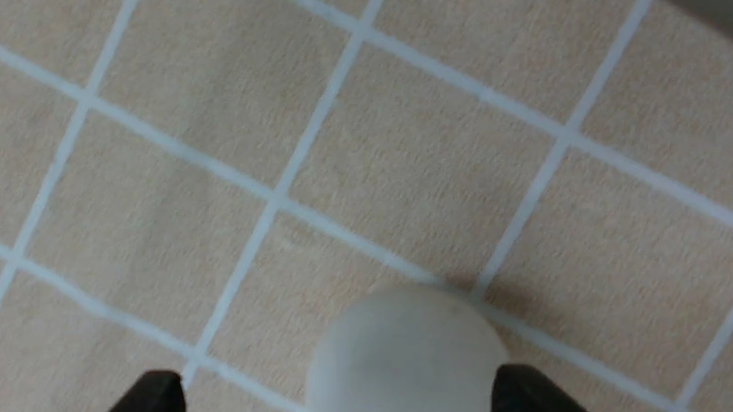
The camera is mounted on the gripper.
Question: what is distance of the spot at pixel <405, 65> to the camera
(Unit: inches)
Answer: 6.9 in

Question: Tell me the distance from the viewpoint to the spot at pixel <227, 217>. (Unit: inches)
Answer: 7.1 in

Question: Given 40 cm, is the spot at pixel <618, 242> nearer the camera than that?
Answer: Yes

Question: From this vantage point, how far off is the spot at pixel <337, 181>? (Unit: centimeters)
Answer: 17.9 cm

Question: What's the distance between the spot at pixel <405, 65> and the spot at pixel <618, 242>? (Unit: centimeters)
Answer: 5.8 cm

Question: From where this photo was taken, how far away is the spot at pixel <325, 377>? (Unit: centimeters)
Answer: 16.9 cm

